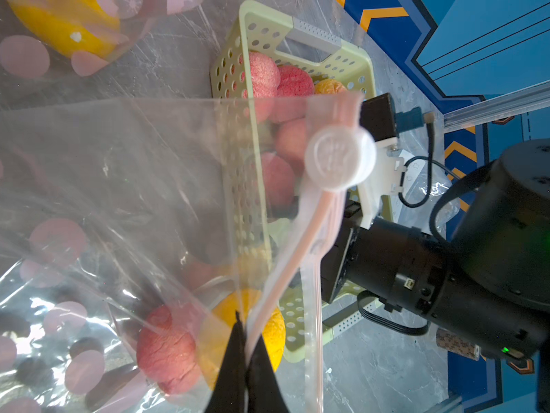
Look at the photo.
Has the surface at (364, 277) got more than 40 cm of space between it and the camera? No.
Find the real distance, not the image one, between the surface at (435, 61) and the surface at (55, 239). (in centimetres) Approximately 79.2 cm.
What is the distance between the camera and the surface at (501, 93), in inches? Approximately 27.6 in.
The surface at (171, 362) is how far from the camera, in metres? Approximately 0.175 m.
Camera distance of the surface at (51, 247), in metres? Approximately 0.157 m.
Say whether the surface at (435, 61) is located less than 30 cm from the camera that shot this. No.
